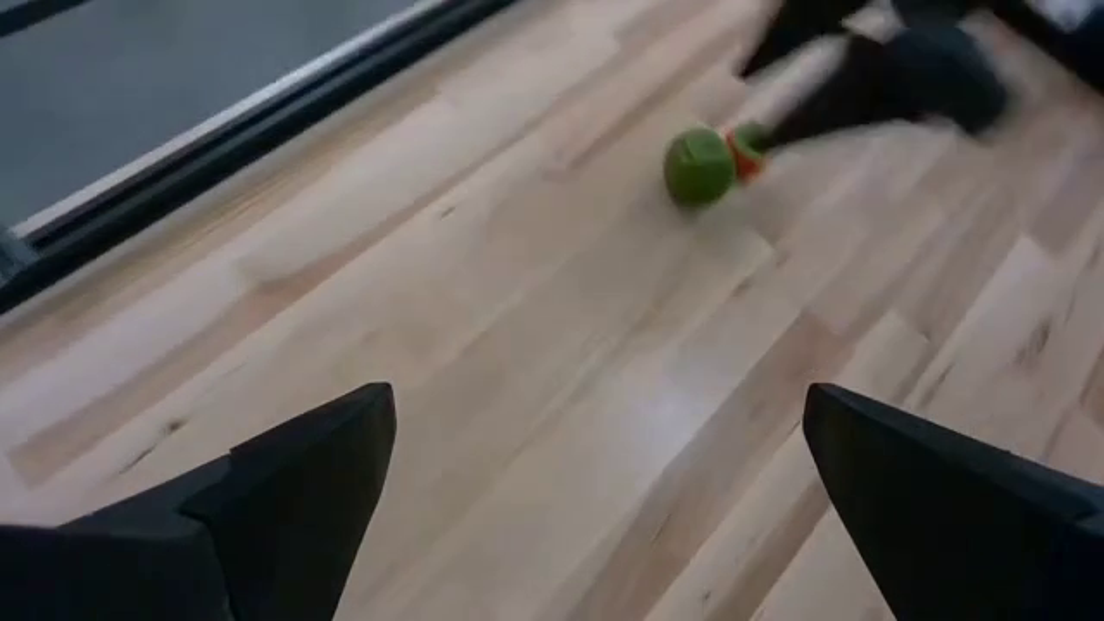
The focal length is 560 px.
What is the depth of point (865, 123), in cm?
26.2
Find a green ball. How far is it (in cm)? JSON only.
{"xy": [699, 171], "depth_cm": 36.3}
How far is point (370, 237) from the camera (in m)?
0.35
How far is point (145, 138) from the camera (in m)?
1.32
